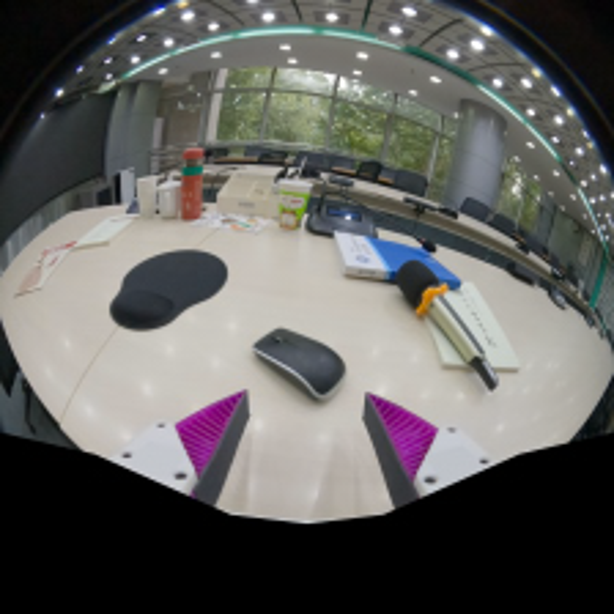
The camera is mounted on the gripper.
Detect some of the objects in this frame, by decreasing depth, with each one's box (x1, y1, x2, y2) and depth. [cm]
black office chair: [244, 145, 266, 159], 367.7 cm
black office chair: [460, 197, 491, 222], 270.2 cm
black office chair: [392, 170, 428, 197], 265.7 cm
black office chair: [356, 162, 381, 181], 255.4 cm
black office chair: [258, 151, 288, 164], 243.7 cm
white paper cup: [159, 181, 181, 219], 56.6 cm
white paper cup: [137, 175, 156, 219], 55.6 cm
red bottle: [181, 148, 206, 219], 52.9 cm
blue and white box: [334, 230, 460, 291], 50.0 cm
black microphone: [397, 260, 499, 389], 37.8 cm
black mouse pad: [110, 249, 228, 332], 34.1 cm
black computer mouse: [252, 329, 345, 400], 24.5 cm

